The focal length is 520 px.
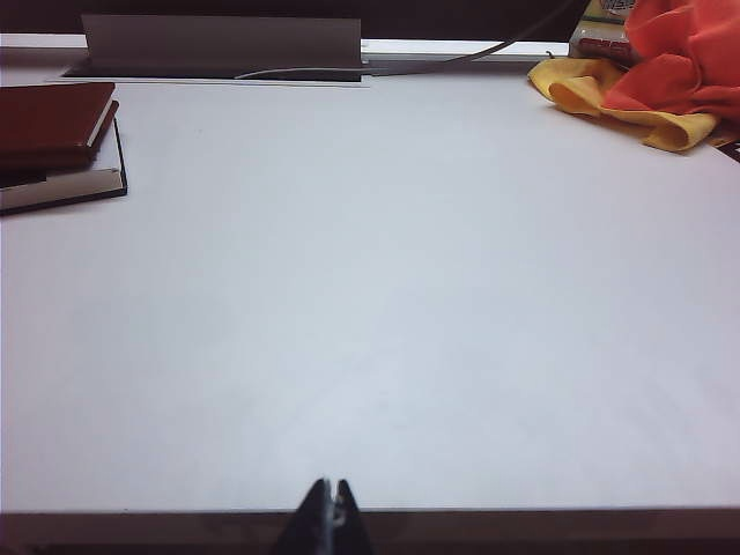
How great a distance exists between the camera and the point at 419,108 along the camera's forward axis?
1.945 ft

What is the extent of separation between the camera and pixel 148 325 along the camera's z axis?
0.980 feet

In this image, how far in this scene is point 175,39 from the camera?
70.7 centimetres

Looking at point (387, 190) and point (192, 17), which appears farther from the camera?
point (192, 17)

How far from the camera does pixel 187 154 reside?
479 millimetres

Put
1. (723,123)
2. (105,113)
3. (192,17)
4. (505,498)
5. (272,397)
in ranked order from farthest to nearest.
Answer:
(192,17) > (723,123) > (105,113) > (272,397) > (505,498)

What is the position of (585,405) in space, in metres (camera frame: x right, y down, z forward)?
(0.103, 0.064, 0.260)

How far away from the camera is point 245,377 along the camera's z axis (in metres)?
0.270

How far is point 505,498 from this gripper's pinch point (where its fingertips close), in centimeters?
15.0

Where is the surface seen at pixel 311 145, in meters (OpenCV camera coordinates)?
(-0.062, -0.125, 0.503)

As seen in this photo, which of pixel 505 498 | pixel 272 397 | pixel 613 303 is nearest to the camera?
pixel 505 498

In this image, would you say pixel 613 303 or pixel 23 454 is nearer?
pixel 23 454

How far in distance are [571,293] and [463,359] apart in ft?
0.318

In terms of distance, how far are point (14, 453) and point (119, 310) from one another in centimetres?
9.7

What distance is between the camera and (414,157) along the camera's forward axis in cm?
48.8

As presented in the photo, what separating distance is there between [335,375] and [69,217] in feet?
0.831

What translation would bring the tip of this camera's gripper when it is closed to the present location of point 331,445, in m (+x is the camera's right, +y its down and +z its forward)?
(-0.012, 0.040, 0.143)

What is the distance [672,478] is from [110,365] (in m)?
0.273

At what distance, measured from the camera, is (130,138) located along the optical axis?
504 mm

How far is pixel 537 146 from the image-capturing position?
0.515 metres

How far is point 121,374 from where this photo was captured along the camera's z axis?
0.270 metres

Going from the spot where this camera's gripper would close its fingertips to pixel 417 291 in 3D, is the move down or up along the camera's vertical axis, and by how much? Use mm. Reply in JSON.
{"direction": "up", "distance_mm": 27}

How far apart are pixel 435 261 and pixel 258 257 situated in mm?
120

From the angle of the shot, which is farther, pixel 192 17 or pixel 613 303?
pixel 192 17

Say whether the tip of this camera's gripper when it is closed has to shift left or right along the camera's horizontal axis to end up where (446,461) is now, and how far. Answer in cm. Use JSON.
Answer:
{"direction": "right", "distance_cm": 4.0}

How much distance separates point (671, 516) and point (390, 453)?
119 millimetres

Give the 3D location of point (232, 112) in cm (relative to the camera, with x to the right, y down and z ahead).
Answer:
(-15.4, -17.5, 56.4)
